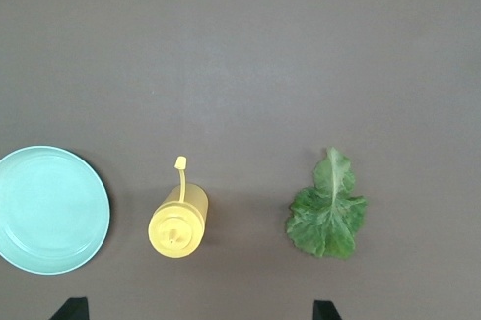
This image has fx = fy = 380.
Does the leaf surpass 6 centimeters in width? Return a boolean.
True
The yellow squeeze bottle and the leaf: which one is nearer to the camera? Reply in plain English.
Weighing the yellow squeeze bottle against the leaf for camera distance, the nearer is the yellow squeeze bottle.
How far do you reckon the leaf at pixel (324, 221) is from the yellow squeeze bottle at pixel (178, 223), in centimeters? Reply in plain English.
The Euclidean distance from the leaf at pixel (324, 221) to the yellow squeeze bottle at pixel (178, 223) measures 25.3 centimeters.
